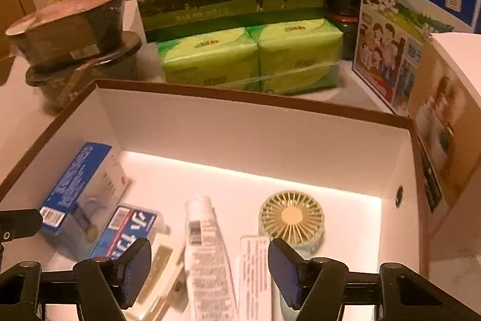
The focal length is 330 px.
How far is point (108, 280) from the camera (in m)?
0.094
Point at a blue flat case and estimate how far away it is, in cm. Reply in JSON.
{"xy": [123, 235], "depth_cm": 30.9}
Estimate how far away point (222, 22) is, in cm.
43.9
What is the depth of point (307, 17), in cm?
44.6
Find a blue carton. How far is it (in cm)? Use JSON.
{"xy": [79, 191], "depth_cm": 30.9}
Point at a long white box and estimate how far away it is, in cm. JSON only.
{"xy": [254, 274], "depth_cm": 26.0}
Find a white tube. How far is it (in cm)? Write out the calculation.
Pixel: (211, 258)
Endpoints: (184, 269), (229, 263)
Size in the image = √((229 − 184)² + (269 − 263)²) = 45 px
Actual size ≈ 4.3 cm
Depth = focal length × actual size / size in the image = 330 × 4.3 / 45 = 31.5 cm
